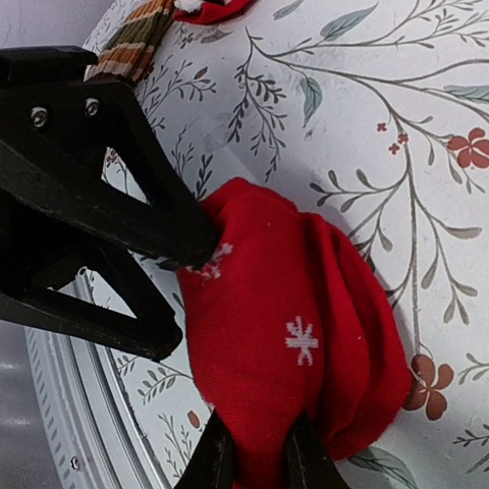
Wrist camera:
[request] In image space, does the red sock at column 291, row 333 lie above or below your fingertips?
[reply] Above
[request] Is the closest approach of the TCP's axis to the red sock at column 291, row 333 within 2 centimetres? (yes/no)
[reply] No
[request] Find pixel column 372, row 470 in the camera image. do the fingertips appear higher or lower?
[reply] Higher
